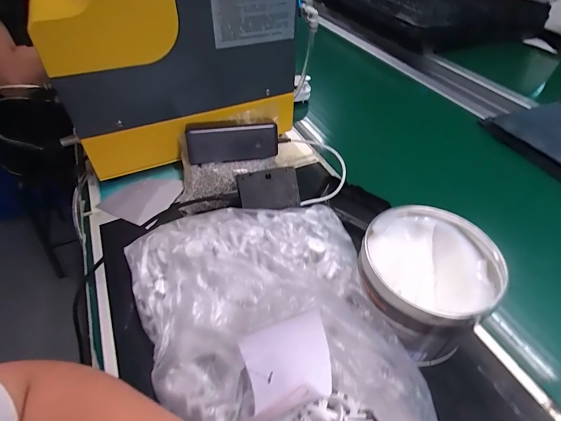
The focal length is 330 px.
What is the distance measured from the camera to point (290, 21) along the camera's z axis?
462 mm

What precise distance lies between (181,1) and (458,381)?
497 mm

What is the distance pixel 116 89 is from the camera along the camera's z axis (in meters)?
0.435

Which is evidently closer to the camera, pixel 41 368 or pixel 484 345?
pixel 41 368

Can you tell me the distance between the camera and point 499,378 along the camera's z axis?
1.069 feet

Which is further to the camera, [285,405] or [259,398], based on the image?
[259,398]

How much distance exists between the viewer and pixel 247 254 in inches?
14.18

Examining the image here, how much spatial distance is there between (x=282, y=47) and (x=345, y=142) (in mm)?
416

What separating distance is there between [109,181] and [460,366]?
521 mm

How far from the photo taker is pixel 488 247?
1.049 ft

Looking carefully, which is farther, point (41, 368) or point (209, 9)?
point (209, 9)

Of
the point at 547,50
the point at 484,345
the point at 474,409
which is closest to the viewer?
the point at 474,409

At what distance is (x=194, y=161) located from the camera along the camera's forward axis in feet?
1.538

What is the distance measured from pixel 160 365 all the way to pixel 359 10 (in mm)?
1226

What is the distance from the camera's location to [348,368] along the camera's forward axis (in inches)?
10.69

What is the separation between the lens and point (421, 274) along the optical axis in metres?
0.350

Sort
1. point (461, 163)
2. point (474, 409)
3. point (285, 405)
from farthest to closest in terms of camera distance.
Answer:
point (461, 163)
point (474, 409)
point (285, 405)

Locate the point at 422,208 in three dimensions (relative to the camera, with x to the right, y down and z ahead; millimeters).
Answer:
(152, -2, 351)

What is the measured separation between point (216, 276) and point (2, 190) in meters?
1.404

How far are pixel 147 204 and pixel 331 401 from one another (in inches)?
14.16

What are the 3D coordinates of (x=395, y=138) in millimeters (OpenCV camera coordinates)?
(320, -200, 916)

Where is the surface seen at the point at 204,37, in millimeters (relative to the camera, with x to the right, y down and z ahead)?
(-96, -220, 416)

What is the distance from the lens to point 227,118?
1.632 feet
